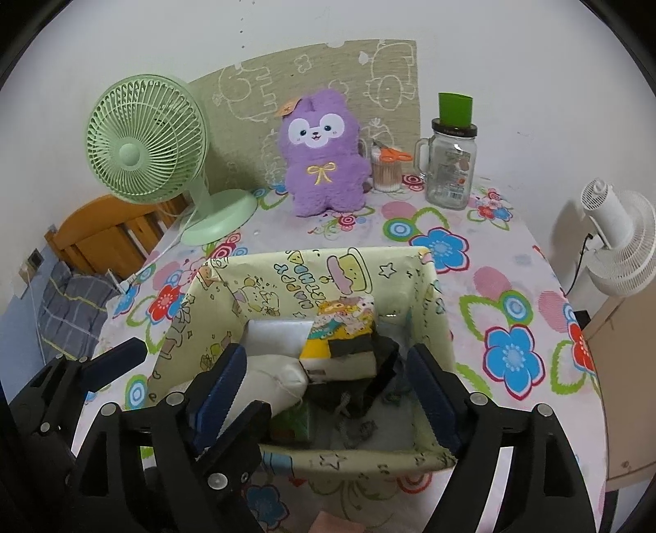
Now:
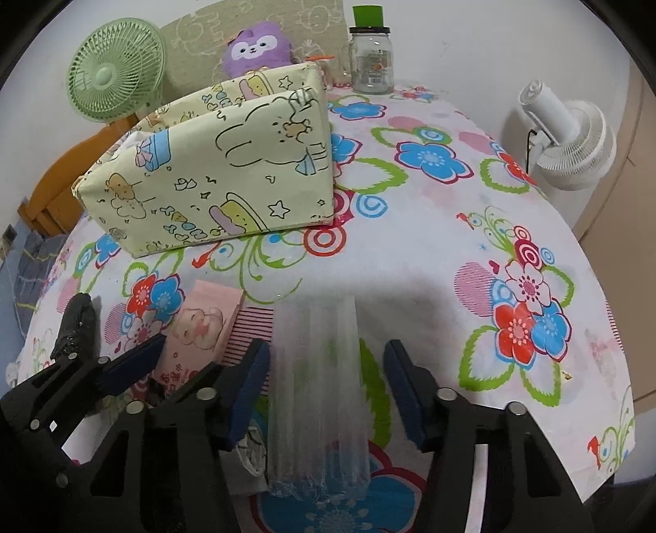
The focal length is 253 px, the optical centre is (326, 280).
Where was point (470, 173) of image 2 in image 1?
[543, 374]
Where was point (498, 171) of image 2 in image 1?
[565, 362]
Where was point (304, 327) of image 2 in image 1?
out of view
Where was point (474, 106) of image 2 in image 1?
[536, 200]
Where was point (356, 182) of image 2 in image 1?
hidden
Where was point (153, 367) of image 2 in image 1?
moved
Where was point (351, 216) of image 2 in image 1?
hidden
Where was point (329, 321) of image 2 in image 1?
out of view
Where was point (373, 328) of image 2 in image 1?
out of view
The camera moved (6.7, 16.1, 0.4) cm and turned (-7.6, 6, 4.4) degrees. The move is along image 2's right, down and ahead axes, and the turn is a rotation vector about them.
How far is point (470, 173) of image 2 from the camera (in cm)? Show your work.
Same point in image 1: (543, 374)
Lens distortion: too large to triangulate
Depth ≈ 20.2 cm
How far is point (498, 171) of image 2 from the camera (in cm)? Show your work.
Same point in image 1: (565, 362)
Lens distortion: too large to triangulate
Depth ≈ 20.3 cm
